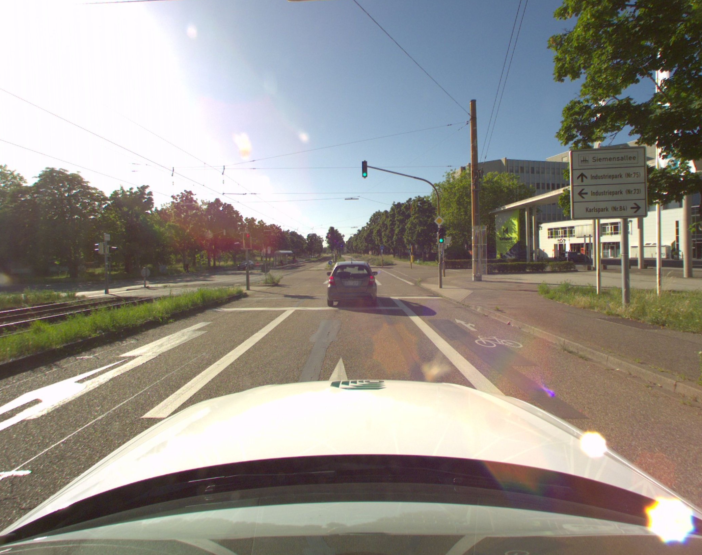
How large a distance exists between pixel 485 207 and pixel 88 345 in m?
55.3

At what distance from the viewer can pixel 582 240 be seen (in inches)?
2650

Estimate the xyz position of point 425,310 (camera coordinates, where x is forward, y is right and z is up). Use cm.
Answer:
(986, 224, -97)

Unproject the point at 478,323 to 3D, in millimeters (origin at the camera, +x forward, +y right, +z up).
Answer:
(8042, 3115, -1081)

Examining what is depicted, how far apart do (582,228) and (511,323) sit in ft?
245

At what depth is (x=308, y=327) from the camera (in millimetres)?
7692

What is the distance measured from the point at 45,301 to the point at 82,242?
28.3m

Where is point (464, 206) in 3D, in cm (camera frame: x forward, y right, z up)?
(5219, 1842, 1142)

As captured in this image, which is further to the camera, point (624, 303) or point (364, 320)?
point (624, 303)

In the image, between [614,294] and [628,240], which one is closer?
[614,294]

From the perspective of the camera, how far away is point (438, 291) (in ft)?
51.9

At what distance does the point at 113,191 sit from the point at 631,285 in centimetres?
5126

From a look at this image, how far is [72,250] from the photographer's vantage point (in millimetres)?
35842

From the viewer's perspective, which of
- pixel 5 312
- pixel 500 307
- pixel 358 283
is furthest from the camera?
pixel 5 312

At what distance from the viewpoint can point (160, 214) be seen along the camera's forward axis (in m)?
44.6

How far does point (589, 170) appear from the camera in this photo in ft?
27.0

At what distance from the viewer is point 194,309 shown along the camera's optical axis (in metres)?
10.3

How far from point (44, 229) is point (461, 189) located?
5421cm

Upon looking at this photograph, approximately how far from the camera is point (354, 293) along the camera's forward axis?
10.3 m

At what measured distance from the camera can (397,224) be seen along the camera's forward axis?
6506 cm

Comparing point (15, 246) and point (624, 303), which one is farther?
point (15, 246)

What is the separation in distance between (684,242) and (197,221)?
78.7m

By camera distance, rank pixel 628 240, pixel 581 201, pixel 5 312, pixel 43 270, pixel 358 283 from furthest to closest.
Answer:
pixel 628 240
pixel 43 270
pixel 5 312
pixel 358 283
pixel 581 201
